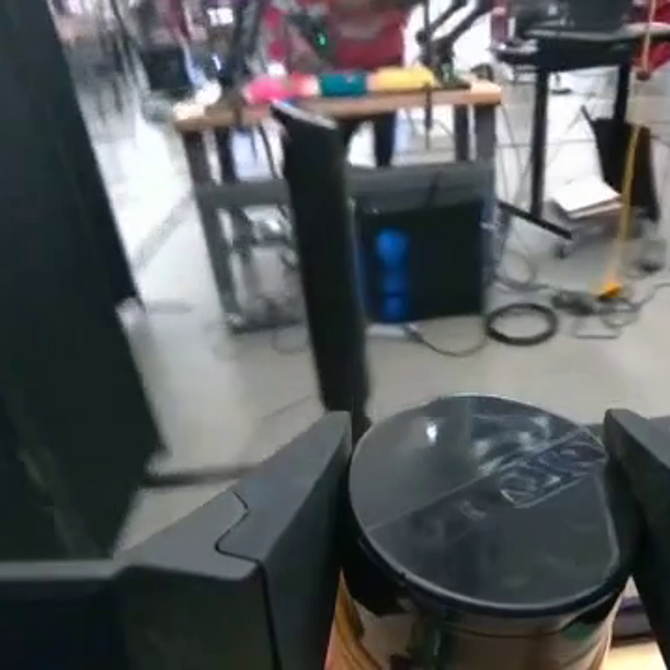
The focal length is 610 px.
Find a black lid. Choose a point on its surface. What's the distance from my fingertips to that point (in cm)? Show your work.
Where the fingertips would meet: pixel (472, 446), depth: about 11.0 cm
Black lid: pixel (492, 523), depth: about 8.4 cm
Forward = object depth - fingertip depth = 8.4 - 11.0 = -2.6 cm
Right of the fingertips: about 0.0 cm
Down from the fingertips: about 0.6 cm
Total distance = sqrt(forward^2 + right^2 + down^2) = sqrt((-2.6)^2 + 0.0^2 + 0.6^2) = 2.7 cm
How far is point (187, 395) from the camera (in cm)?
204.9
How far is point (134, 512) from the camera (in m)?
1.579
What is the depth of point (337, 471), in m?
0.091
